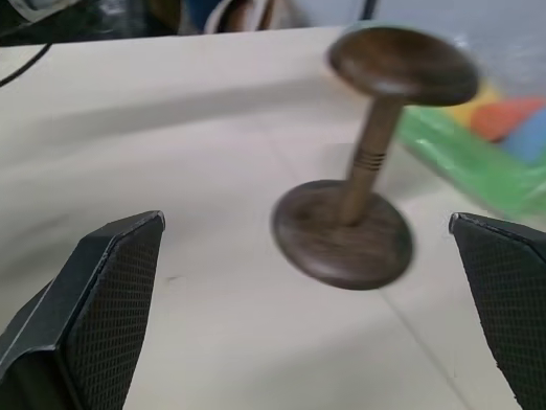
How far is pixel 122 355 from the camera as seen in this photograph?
7.3cm

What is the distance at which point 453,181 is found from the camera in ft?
1.636

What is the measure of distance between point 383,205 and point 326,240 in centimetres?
8.4

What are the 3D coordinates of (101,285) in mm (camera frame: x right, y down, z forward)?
(-28, 13, 66)

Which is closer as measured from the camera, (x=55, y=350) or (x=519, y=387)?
(x=55, y=350)

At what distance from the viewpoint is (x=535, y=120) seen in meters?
0.487

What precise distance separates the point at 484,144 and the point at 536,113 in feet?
0.283

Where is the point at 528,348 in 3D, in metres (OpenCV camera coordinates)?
(0.046, 0.026, 0.078)

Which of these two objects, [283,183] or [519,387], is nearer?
[519,387]

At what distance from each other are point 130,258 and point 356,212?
1.104 feet

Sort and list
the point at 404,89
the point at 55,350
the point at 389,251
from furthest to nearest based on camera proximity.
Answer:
the point at 389,251 → the point at 404,89 → the point at 55,350

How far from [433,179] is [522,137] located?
10.3 cm

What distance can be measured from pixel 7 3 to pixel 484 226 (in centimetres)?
34.0

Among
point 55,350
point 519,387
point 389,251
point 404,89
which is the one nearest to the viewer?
point 55,350

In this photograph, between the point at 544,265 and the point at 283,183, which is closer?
the point at 544,265

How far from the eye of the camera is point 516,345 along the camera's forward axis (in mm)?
81

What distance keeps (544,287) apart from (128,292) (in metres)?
0.074

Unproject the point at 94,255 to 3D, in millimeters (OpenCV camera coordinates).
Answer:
(-31, 9, 70)

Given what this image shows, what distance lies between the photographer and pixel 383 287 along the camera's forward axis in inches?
14.79

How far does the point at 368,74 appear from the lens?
278mm

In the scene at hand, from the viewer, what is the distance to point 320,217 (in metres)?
0.411

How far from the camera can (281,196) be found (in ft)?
1.473

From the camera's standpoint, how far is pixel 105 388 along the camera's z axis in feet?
0.218
